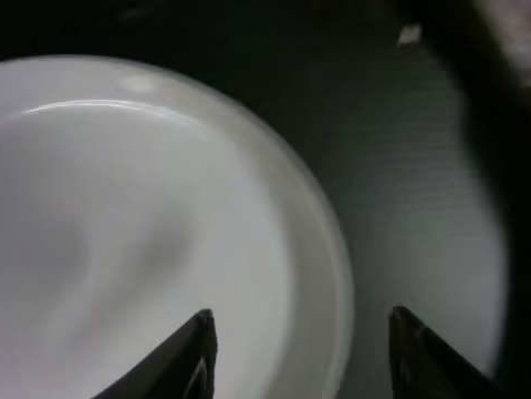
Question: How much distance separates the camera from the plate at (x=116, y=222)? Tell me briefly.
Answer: About 14.3 centimetres from the camera.

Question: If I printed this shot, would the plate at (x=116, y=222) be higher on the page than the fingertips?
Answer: Yes.

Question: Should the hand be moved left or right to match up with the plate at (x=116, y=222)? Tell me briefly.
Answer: For the plate at (x=116, y=222), it's left.

